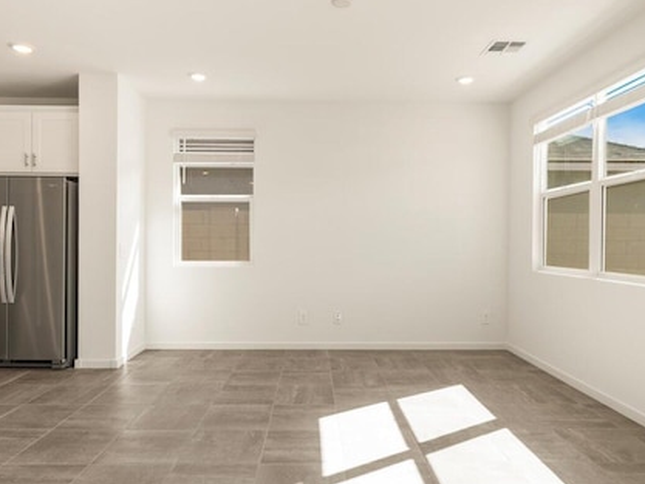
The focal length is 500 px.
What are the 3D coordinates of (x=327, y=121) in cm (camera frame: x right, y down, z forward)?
(5, -133, 554)

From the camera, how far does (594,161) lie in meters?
3.87

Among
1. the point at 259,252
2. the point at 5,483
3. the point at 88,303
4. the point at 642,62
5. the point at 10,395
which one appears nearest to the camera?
the point at 5,483

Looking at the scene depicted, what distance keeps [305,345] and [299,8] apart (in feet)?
11.4

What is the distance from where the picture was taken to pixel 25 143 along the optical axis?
4.79 meters

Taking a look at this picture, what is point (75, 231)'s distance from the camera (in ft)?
15.4

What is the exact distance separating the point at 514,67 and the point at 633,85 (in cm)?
113

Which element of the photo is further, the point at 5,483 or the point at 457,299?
the point at 457,299

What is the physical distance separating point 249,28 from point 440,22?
1.35m

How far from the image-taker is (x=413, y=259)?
218 inches

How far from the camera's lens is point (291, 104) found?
553cm

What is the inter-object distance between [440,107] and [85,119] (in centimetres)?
364

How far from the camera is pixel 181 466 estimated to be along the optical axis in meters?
2.58

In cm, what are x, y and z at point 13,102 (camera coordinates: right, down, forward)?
(-334, -150, 546)

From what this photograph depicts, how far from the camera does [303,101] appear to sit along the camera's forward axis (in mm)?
5508

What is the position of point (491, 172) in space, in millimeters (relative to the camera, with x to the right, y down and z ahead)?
(1895, -776, 5576)

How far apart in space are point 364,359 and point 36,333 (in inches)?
123

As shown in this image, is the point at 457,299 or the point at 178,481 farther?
the point at 457,299

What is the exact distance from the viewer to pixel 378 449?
2788mm

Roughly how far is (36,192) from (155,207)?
119cm

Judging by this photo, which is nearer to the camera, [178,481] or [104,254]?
[178,481]

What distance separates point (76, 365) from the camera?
4.66m

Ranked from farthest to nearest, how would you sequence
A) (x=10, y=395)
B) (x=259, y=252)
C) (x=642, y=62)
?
(x=259, y=252), (x=10, y=395), (x=642, y=62)
